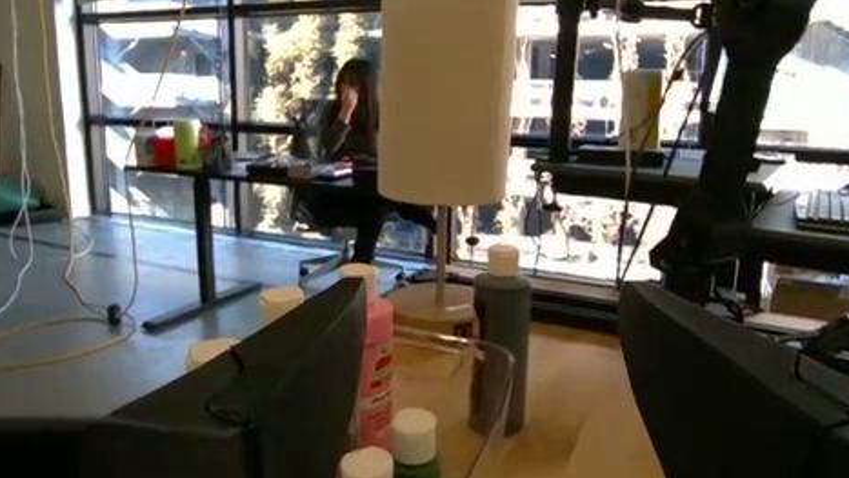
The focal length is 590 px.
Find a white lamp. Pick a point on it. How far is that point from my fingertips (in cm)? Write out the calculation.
Where the fingertips would meet: pixel (490, 305), depth: about 11.0 cm
White lamp: pixel (449, 13), depth: about 61.3 cm
Ahead = object depth - fingertip depth = 61.3 - 11.0 = 50.3 cm
Right of the fingertips: about 0.4 cm
Down from the fingertips: about -21.6 cm
Straight-line distance = sqrt(ahead^2 + right^2 + down^2) = sqrt(50.3^2 + 0.4^2 + (-21.6)^2) = 54.7 cm
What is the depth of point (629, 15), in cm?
127.2
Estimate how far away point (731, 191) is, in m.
0.643
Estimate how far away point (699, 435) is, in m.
0.079
